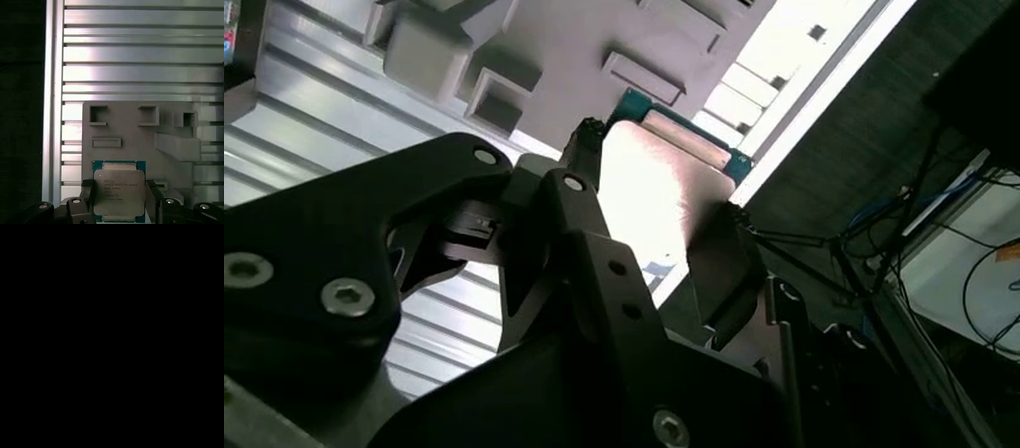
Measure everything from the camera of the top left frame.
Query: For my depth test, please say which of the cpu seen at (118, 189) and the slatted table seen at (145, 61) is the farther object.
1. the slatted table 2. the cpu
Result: 1. the slatted table
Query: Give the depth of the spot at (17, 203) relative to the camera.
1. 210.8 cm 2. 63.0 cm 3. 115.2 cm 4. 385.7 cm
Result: 3. 115.2 cm
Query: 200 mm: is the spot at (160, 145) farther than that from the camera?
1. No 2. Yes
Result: 2. Yes
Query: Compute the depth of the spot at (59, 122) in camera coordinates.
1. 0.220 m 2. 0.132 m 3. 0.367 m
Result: 3. 0.367 m
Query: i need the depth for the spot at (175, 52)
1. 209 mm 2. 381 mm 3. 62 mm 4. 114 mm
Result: 2. 381 mm
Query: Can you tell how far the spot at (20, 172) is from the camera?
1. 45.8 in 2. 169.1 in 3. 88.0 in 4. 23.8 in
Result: 1. 45.8 in
